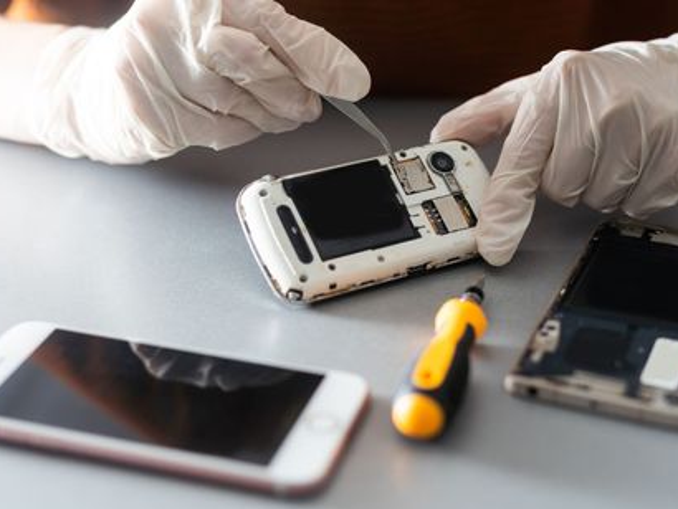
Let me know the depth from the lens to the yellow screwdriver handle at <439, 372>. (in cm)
57.2 centimetres
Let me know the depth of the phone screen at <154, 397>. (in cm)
58.0 centimetres
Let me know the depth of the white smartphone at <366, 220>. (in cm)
65.6 centimetres
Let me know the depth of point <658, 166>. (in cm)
67.4 centimetres
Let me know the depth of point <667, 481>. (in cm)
55.5 centimetres
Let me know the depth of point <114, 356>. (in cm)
60.3 centimetres
